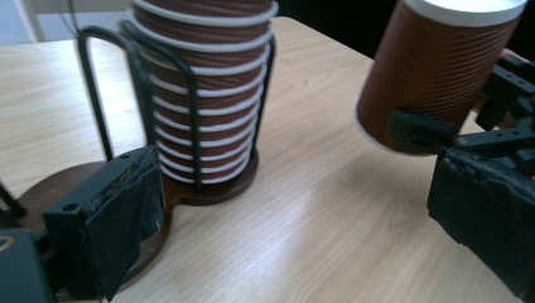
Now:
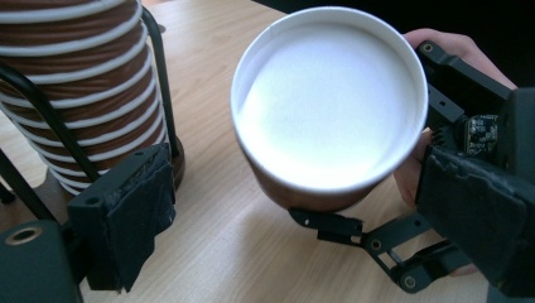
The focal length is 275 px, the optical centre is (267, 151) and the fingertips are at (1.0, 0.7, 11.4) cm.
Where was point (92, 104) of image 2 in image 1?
[220, 97]
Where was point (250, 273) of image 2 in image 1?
[315, 277]
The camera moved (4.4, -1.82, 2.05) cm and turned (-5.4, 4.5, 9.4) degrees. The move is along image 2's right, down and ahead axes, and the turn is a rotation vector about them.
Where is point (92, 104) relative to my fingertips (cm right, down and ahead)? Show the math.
Same point in image 1: (220, 97)
Lens distortion: small
Without the rotation = (220, 97) rotated by (5.4, -4.5, -9.4) degrees = (185, 79)
Shift in x = 185 - 92 = 93 px
Pixels from centre = 185 - 267 = -82 px
Depth = (focal length * move right - pixels from centre * move ahead) / shift = (275 * 4.4 - (-82) * 2.05) / 93 = (1210 - (-168.1)) / 93 = 1378.1 / 93 = 14.8 cm
Right of the camera = (x - centre x) * depth / focal length = (92 - 267) * 14.8 / 275 = -9.4 cm
Down from the camera = (y - centre y) * depth / focal length = (104 - 151) * 14.8 / 275 = -2.5 cm
From the fingertips = (right, down, depth) - fingertips = (-9.4, -2.5, 14.8) - (1.0, 0.7, 11.4) = (-10.4, -3.2, 3.4) cm
Between the fingers? no
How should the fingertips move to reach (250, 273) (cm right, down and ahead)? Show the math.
Same point in image 1: (315, 277)
Lens distortion: small
Without the rotation = (315, 277) rotated by (5.4, -4.5, -9.4) degrees = (309, 238)
Shift in x = 309 - 250 = 59 px
Pixels from centre = 309 - 267 = 42 px
Depth = (focal length * move right - pixels from centre * move ahead) / shift = (275 * 4.4 - 42 * 2.05) / 59 = (1210 - 86.1) / 59 = 1123.9 / 59 = 19.0 cm
Right of the camera = (x - centre x) * depth / focal length = (250 - 267) * 19.0 / 275 = -1.2 cm
Down from the camera = (y - centre y) * depth / focal length = (273 - 151) * 19.0 / 275 = 8.4 cm
From the fingertips = (right, down, depth) - fingertips = (-1.2, 8.4, 19.0) - (1.0, 0.7, 11.4) = (-2.2, 7.7, 7.6) cm
Between the fingers? no
